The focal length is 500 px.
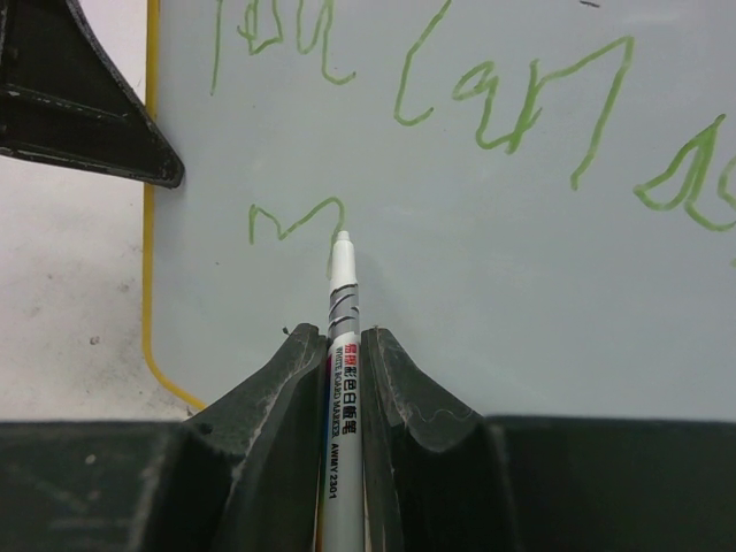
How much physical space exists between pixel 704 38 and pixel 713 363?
0.102 meters

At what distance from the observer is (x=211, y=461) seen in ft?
0.127

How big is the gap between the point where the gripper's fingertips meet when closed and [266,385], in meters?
0.057

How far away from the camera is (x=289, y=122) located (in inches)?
8.14

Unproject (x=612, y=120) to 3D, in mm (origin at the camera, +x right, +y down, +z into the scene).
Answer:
(76, -48, 156)

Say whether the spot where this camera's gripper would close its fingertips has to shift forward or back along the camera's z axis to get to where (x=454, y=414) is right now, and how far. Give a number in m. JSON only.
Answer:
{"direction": "back", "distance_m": 0.069}

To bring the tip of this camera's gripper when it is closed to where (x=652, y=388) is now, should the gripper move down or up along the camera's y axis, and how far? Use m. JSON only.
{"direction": "down", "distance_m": 0.022}

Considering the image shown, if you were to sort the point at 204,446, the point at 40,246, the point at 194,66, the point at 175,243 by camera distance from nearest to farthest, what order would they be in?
the point at 204,446
the point at 194,66
the point at 175,243
the point at 40,246

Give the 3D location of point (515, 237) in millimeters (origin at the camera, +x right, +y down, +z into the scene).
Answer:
(53, -14, 182)

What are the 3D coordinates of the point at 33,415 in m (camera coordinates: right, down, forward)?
(-0.218, 0.091, 0.316)

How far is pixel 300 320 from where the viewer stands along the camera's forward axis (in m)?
0.241

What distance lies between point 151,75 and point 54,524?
0.244 m

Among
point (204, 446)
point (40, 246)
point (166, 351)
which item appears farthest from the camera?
point (40, 246)

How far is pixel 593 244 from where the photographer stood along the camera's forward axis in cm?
17.1

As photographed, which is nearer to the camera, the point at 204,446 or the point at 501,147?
the point at 204,446

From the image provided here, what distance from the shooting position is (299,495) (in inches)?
2.97

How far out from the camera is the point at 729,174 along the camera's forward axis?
148 mm

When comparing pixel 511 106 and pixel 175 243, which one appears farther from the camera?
pixel 175 243

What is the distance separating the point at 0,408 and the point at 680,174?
0.393m

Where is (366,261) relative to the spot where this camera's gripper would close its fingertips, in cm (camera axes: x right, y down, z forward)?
(0.7, -2.4, 6.3)

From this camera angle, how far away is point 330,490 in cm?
10.3

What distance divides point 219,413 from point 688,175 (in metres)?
0.150

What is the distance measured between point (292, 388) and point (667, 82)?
139mm

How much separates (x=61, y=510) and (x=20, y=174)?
1.728 feet

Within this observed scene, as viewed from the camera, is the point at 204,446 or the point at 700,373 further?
the point at 700,373

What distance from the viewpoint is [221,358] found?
27.6 centimetres

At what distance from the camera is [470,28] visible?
0.165 meters
